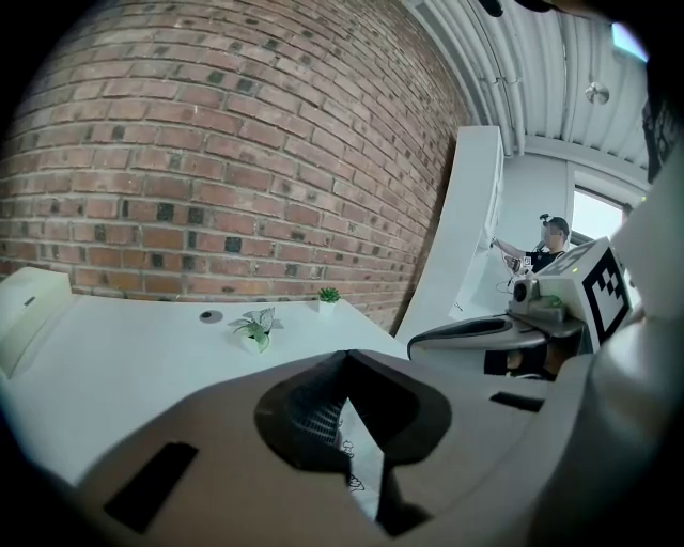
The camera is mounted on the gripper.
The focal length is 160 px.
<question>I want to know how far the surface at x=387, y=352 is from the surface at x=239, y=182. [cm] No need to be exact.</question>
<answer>Approximately 59 centimeters.</answer>
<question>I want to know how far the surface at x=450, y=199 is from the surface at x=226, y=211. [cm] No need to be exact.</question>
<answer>Approximately 108 centimeters.</answer>
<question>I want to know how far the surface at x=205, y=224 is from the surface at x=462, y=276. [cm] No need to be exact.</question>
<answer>Approximately 108 centimeters.</answer>
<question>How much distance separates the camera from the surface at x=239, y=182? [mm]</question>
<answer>Approximately 332 millimeters.</answer>
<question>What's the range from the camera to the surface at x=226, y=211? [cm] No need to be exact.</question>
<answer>Approximately 34 centimeters.</answer>
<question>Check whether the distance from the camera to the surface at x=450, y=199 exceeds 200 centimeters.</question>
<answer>No.</answer>
